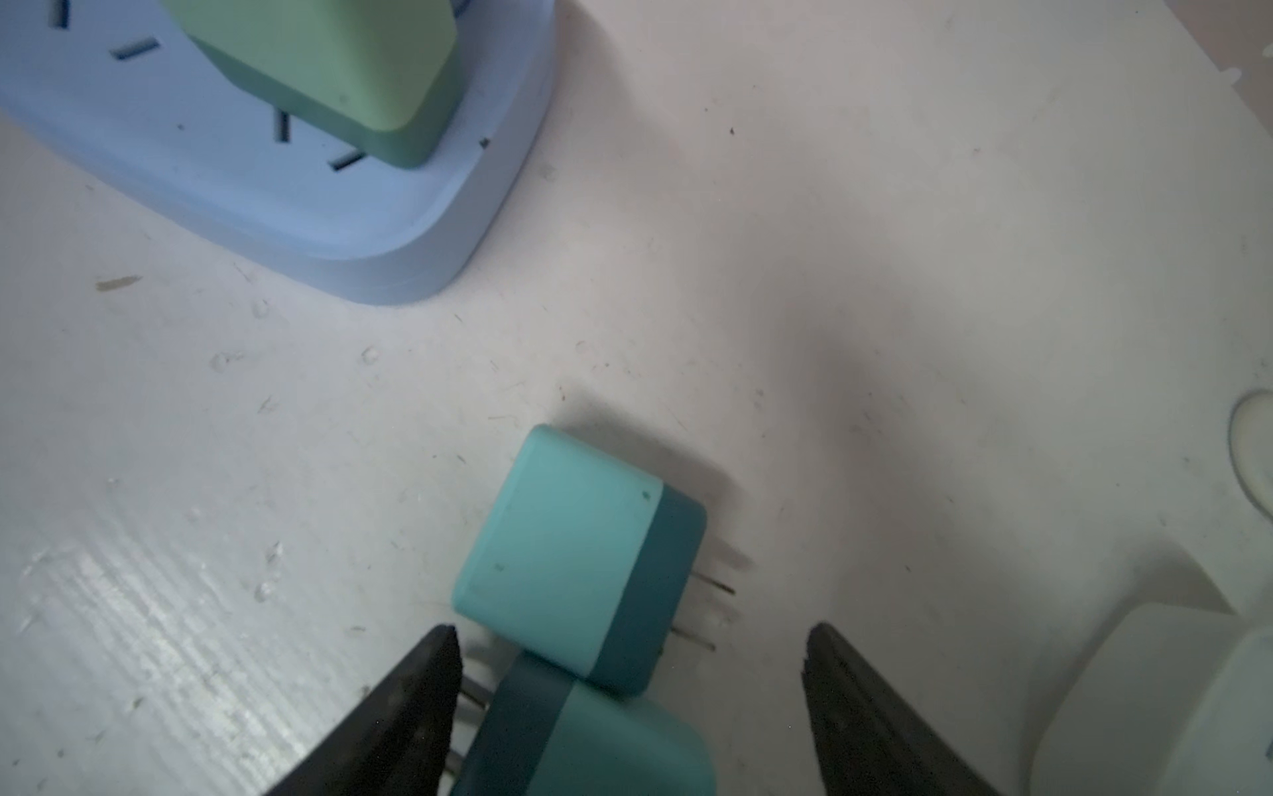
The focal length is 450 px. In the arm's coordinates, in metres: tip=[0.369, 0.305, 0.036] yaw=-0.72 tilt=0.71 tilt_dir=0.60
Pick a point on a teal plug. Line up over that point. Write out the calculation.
Teal plug: pixel (564, 551)
Where the gripper would land: (629, 646)
Gap right in the picture ≈ -0.014 m
Gap up in the picture ≈ 0.019 m
Picture right, in the arm's axes = (cos(yaw), sin(yaw)) = (cos(-0.72), sin(-0.72)) = (0.752, -0.659)
Picture up, in the arm's axes = (-sin(yaw), cos(yaw)) = (0.659, 0.752)
Move = gap right * picture right + gap up * picture up = -0.014 * (0.752, -0.659) + 0.019 * (0.659, 0.752) = (0.002, 0.024) m
Target = tip + move = (0.369, 0.305) + (0.002, 0.024) = (0.371, 0.329) m
Distance to move = sqrt(0.002^2 + 0.024^2) = 0.024 m
Lined up before the move (within 0.02 m)? 0.024 >= 0.02, so no
